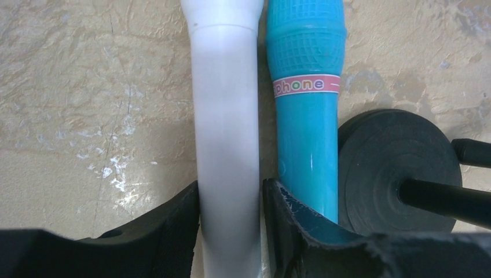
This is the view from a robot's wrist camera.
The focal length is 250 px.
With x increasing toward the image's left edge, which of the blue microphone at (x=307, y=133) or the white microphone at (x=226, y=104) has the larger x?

the white microphone

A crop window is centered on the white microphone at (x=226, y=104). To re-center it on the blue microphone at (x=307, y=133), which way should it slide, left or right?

right

